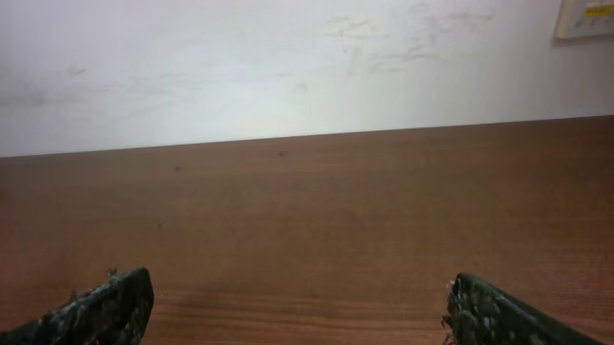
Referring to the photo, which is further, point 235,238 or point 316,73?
point 316,73

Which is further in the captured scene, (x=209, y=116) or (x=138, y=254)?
(x=209, y=116)

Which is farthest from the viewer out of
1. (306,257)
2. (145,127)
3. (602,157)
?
(145,127)

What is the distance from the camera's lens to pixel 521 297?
0.875 ft

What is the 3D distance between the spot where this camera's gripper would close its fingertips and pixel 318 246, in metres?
0.261

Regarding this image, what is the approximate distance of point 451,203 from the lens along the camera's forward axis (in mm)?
389

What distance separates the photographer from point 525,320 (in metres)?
0.065

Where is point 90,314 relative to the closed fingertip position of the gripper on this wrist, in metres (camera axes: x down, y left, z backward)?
(-0.003, 0.047, 0.027)

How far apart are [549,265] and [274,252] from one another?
27.2 centimetres

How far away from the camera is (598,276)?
276mm

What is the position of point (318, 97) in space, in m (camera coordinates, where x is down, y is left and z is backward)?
(-0.142, -0.026, -0.593)

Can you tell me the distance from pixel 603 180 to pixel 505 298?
45.9 cm

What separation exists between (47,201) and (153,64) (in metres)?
0.304

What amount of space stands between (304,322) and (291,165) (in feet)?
0.962

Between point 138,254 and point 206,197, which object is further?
point 206,197

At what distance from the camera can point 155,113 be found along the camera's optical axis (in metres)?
0.648

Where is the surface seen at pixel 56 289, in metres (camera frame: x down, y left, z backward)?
(0.131, 0.275, -0.341)

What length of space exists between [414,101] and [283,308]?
44.8 centimetres

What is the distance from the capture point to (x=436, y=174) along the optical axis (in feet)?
1.474

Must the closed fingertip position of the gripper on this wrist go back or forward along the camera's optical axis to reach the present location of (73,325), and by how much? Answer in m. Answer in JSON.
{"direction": "back", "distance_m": 0.032}

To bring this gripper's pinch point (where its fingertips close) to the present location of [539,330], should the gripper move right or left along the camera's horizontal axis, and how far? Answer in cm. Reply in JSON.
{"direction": "right", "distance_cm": 4.7}

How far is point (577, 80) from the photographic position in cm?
52.8

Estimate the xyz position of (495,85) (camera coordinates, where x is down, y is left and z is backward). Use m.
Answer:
(-0.153, -0.339, -0.548)

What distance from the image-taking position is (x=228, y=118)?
2.087ft

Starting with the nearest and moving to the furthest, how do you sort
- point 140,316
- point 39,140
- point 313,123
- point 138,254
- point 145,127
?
point 140,316, point 138,254, point 313,123, point 145,127, point 39,140

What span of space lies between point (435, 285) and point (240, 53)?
488 millimetres

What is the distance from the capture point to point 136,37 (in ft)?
1.878
